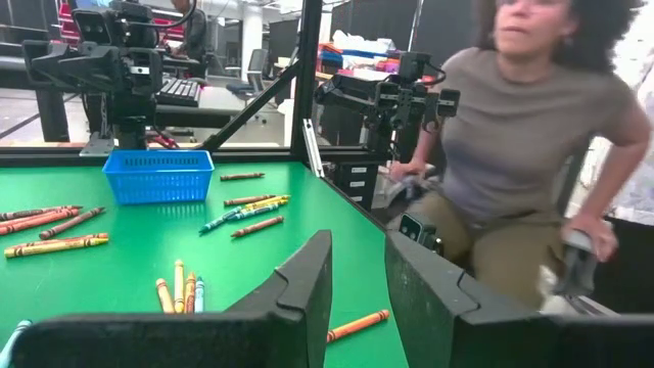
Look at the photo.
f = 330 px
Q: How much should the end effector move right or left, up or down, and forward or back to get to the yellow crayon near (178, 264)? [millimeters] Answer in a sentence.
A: The move that takes the tool tip to the yellow crayon near (178, 264), in its own frame, is 179 mm left, 149 mm down and 217 mm forward.
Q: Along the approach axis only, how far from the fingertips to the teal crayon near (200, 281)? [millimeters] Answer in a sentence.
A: Measured along the approach axis, the fingertips are short of the teal crayon near (200, 281) by 194 mm.
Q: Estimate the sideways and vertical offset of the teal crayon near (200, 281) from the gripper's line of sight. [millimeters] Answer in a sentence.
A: You point straight at the teal crayon near (200, 281) after moving 146 mm left and 156 mm down.
